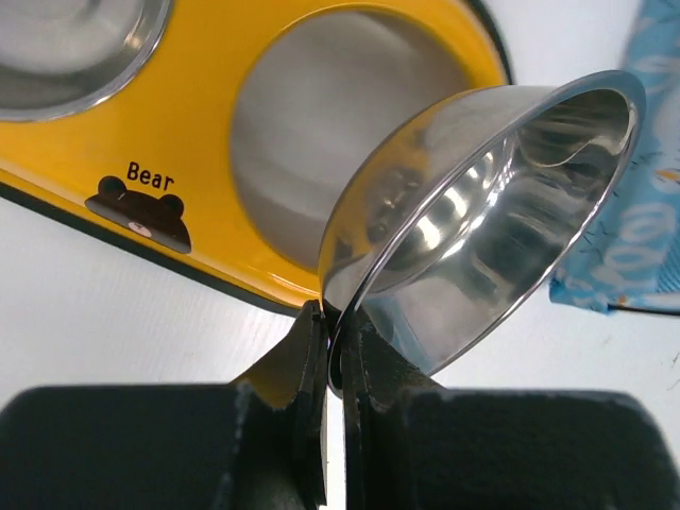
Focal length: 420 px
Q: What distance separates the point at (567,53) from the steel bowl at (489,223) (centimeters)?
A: My estimate is 13.8 cm.
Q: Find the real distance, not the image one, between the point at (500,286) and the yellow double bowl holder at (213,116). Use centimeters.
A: Estimated: 15.4 cm.
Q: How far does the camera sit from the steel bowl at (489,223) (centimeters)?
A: 19.7 cm or so.
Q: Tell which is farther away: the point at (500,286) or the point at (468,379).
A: It's the point at (468,379).
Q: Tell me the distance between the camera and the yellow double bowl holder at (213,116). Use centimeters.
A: The depth is 18.2 cm.
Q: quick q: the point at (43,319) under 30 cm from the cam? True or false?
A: true
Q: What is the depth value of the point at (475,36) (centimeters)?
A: The point at (475,36) sits about 19.7 cm away.
